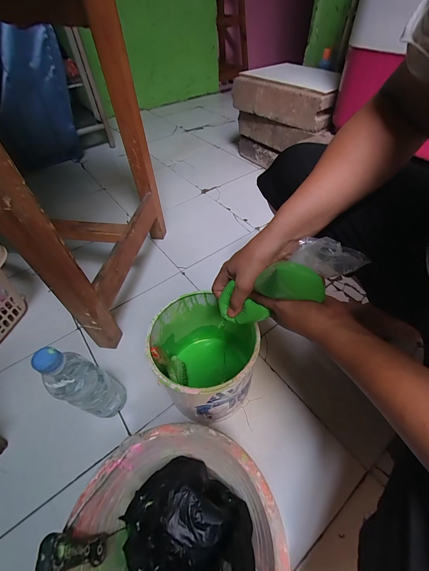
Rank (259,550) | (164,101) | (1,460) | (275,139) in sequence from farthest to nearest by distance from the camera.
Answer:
(164,101) > (275,139) > (1,460) > (259,550)

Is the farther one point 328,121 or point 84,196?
point 84,196

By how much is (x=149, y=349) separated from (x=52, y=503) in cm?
31.5

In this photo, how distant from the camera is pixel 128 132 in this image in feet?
1.971

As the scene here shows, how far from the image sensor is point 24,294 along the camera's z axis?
2.451 ft

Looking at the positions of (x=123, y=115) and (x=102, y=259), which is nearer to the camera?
(x=123, y=115)

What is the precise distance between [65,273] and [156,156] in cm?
107.1

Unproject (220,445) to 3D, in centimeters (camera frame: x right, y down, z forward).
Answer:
(0.8, 20.9, 34.7)

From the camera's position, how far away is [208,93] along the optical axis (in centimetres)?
200.1

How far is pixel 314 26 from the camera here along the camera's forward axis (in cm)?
107.7

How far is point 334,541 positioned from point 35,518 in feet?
1.552

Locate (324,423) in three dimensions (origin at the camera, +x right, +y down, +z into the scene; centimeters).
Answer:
(20.5, 25.7, 48.8)

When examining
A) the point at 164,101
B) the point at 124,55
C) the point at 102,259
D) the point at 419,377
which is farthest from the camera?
the point at 164,101

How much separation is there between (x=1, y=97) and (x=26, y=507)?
141.6 centimetres

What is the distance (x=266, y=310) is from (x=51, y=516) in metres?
0.487

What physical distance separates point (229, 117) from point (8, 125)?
45.08 inches

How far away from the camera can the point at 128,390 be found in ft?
1.833

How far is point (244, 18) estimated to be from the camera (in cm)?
176.1

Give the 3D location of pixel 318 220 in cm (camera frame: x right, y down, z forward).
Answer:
(13.8, -8.7, 33.8)

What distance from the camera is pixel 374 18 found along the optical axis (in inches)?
24.18

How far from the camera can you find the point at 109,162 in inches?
51.51

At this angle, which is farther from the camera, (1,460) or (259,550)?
(1,460)

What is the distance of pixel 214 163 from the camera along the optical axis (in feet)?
3.937
